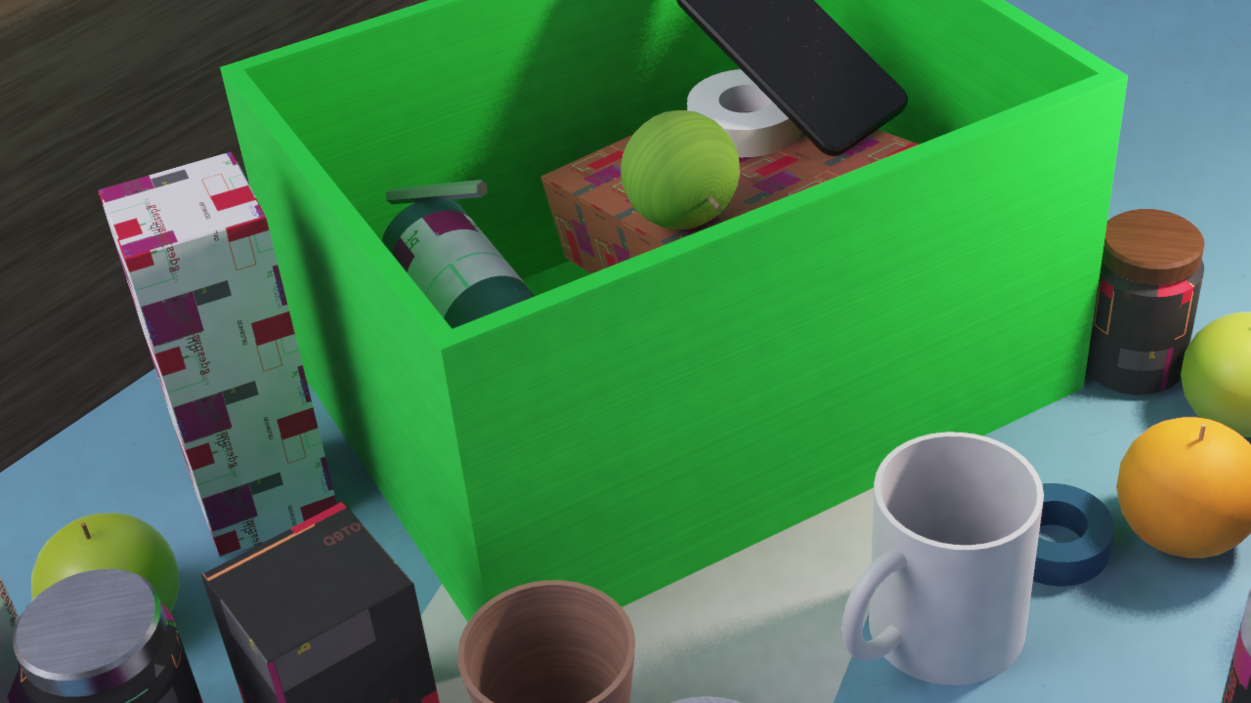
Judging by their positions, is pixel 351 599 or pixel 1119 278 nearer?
pixel 351 599

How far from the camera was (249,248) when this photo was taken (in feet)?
2.844

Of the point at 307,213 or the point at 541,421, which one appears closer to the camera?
the point at 541,421

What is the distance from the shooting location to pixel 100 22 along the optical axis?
120.5 cm

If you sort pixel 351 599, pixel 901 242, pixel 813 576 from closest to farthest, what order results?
pixel 351 599
pixel 901 242
pixel 813 576

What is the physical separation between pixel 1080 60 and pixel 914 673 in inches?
13.29

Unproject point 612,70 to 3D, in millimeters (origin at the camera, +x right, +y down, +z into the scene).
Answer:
(-8, -181, 1098)

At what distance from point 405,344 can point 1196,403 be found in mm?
466

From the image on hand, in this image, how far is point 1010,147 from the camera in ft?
2.898

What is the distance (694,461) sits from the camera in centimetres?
89.4

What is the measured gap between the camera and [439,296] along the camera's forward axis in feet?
3.172

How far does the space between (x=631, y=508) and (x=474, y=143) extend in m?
0.299

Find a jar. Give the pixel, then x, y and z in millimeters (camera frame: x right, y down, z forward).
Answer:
[102,643], at (-227, 127, 742)

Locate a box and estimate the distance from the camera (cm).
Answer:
(223, 347), 89.5 cm

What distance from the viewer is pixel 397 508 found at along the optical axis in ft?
3.233

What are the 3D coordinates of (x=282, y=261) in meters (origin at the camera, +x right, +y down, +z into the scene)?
(-0.204, -0.054, 1.016)

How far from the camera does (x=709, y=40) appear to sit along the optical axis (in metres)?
1.124

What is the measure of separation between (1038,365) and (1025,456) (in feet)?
0.177

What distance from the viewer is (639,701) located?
2.889 ft
